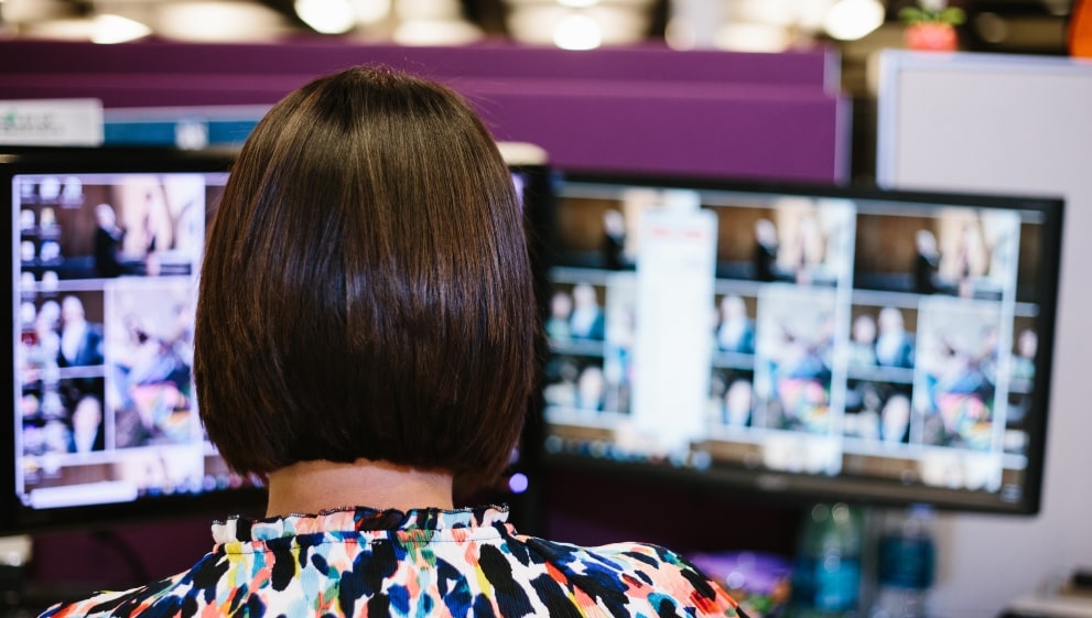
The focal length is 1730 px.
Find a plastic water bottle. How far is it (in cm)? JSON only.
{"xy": [828, 562], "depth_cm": 183.4}
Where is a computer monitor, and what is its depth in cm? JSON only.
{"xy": [800, 337], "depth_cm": 173.6}
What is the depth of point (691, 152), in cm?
194.6
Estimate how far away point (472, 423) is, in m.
1.168
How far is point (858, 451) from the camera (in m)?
1.734
